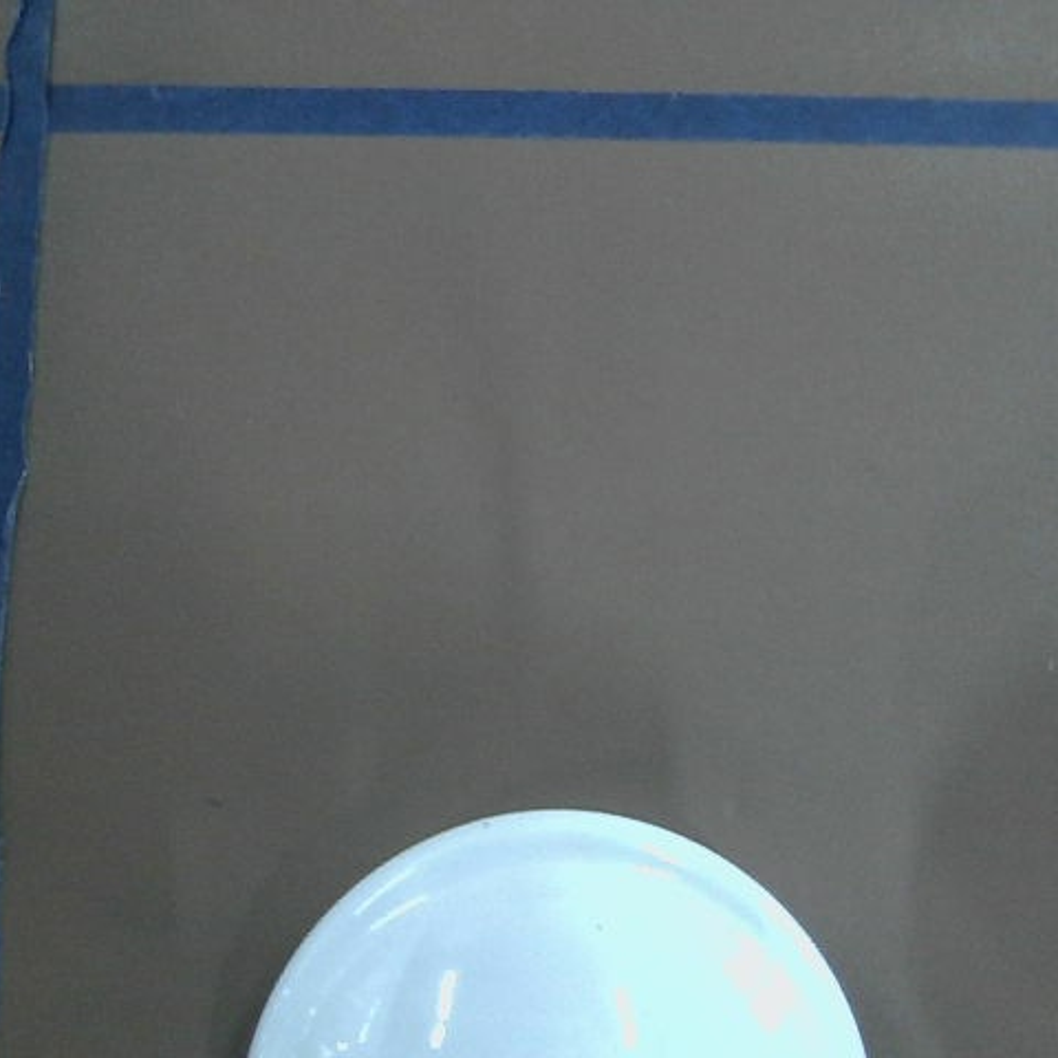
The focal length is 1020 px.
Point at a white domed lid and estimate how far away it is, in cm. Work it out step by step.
Position in the image: (527, 935)
Edges: (309, 934), (805, 934)
Size in pixels = 805 - 309 = 496 px
Physical size ≈ 8.7 cm
Distance from the camera = focal length · physical size / size in pixels = 1020 · 8.7 / 496 = 17.9 cm
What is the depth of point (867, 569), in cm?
19.3
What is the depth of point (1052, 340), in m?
0.20
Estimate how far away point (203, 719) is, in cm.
19.1
